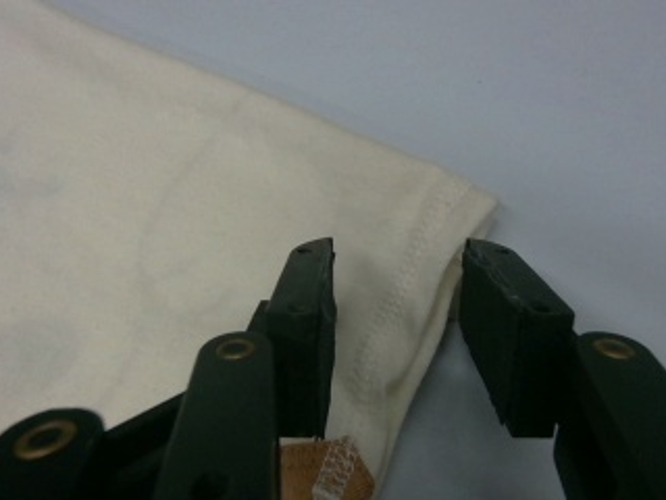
[request] Which of the two, point <517, 357> or point <494, 26>, is further from the camera? Tell me briefly.
[reply] It would be point <494, 26>.
[request] How far back from the lens is point <485, 226>? Tell me briefly.
[reply] 0.100 m.
[request] Which is the closer of the two, point <558, 269> or point <240, 178>? Tell me briefly.
[reply] The closer one is point <558, 269>.
[request] Tell me the distance from the camera to point <383, 198>. Tell me briefly.
[reply] It's 0.105 m away.
[request] Give the depth of point <111, 119> relative to the camera. Tell me briefly.
[reply] Approximately 0.148 m.
[request] I'd like to know the distance between point <383, 198> and point <558, 269>. Tell me briefly.
[reply] It comes to 0.049 m.
